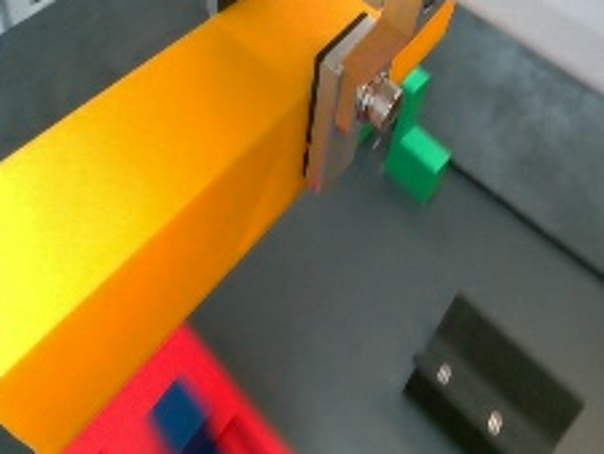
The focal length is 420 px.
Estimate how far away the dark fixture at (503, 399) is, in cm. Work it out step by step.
Actual size ≈ 9.1 cm
Edges: (460, 444), (537, 366)
Size in the image = √((537 - 460)² + (444 - 366)²) = 110 px
Depth = focal length × actual size / size in the image = 420 × 9.1 / 110 = 34.7 cm
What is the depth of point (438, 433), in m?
0.379
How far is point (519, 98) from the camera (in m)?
0.482
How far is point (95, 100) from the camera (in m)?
0.123
